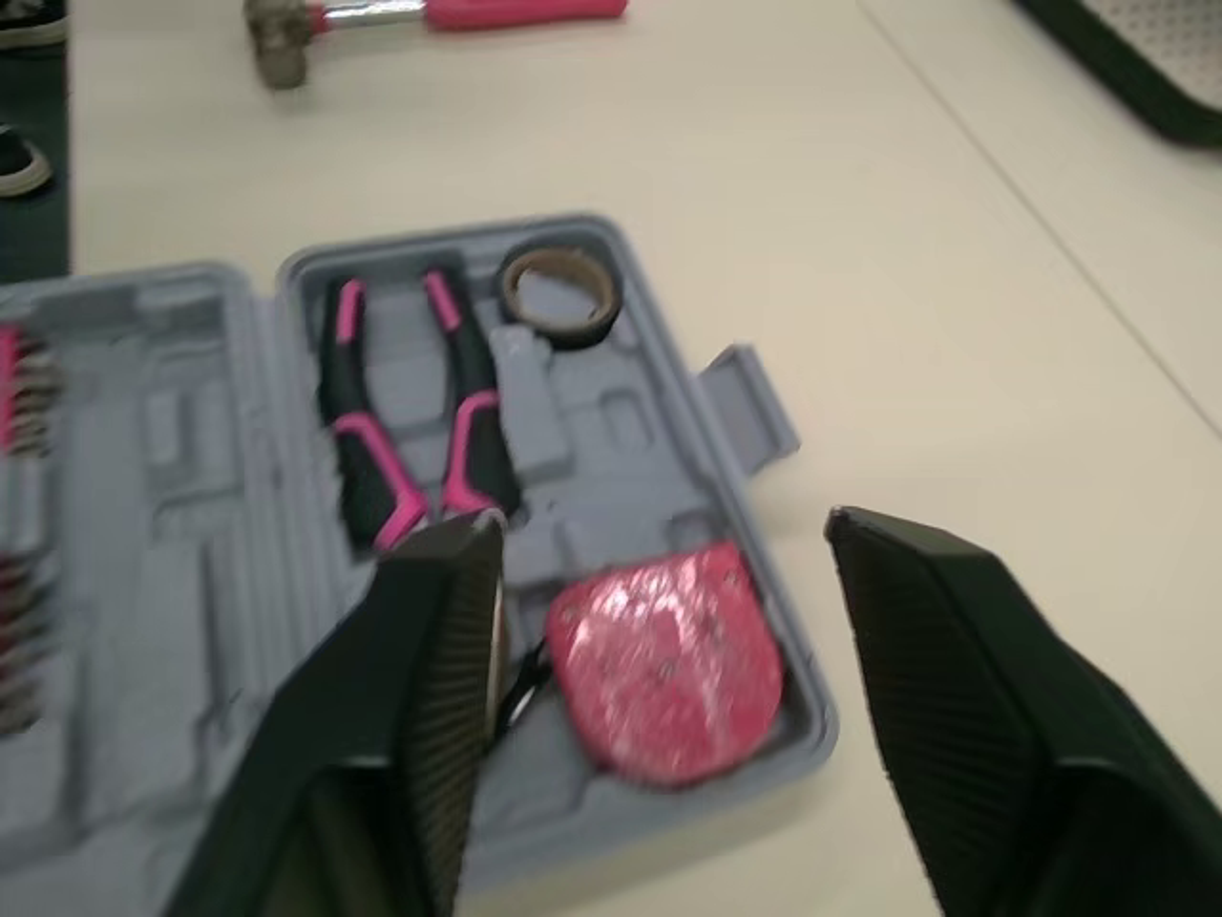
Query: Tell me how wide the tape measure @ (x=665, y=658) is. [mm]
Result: about 60 millimeters
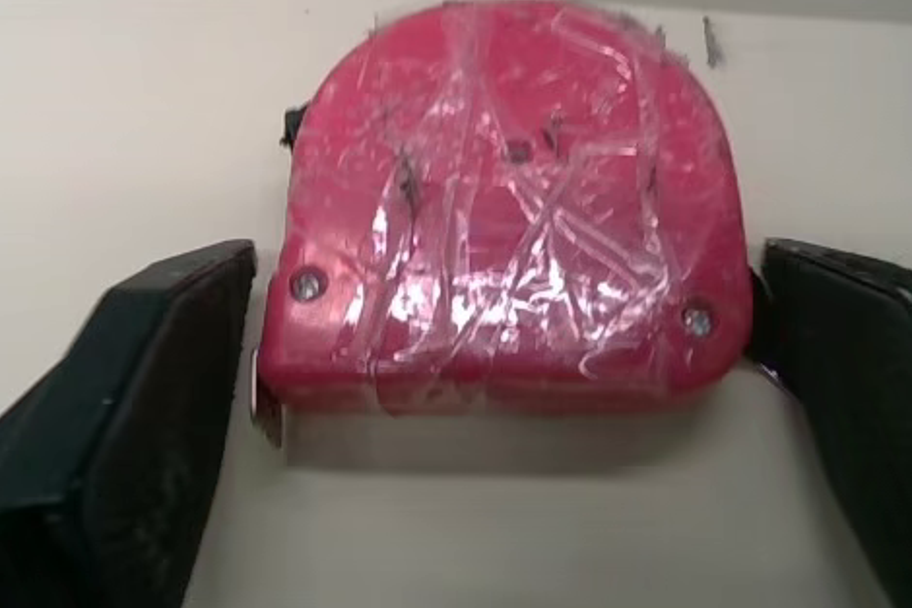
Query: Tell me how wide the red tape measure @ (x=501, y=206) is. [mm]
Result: about 53 millimeters
